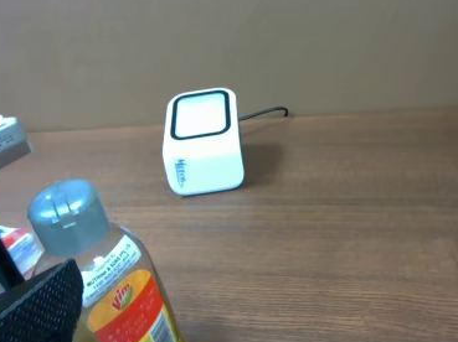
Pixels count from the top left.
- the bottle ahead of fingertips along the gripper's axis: 70 mm
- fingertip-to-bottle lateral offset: Left by 75 mm
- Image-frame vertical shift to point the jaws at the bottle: Down
